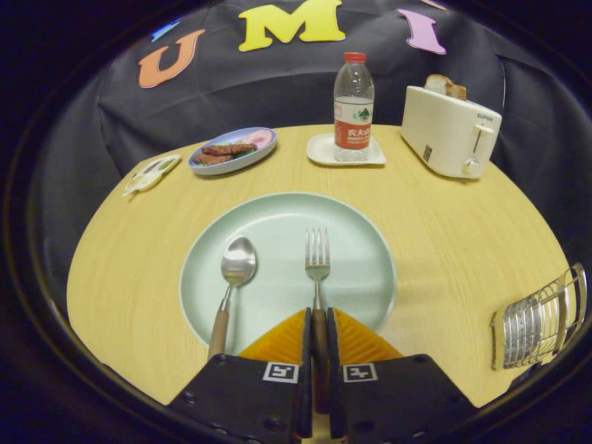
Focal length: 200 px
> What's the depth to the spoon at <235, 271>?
Maybe 19.4 cm.
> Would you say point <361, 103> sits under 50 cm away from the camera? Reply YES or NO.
YES
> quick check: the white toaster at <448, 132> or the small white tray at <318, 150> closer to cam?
The white toaster is closest.
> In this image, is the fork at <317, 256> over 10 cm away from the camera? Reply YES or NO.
YES
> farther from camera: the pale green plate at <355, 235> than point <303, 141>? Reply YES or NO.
NO
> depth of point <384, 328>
Depth: 13.6 cm.
